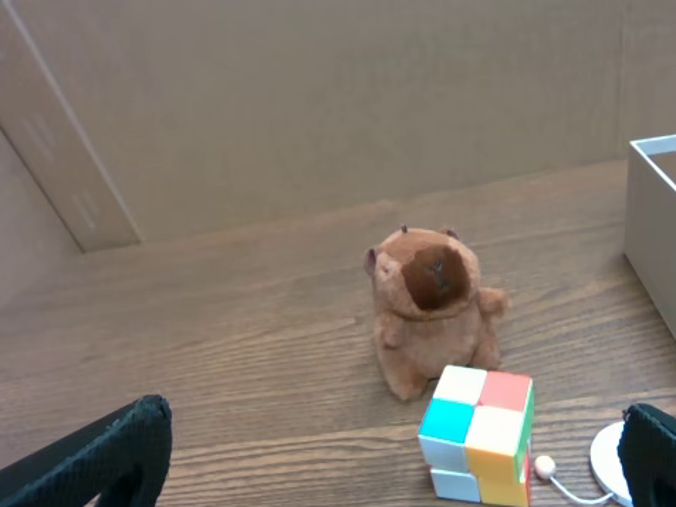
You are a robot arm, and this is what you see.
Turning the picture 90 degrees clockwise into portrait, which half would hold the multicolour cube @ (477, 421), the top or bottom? bottom
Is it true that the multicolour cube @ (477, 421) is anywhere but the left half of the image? yes
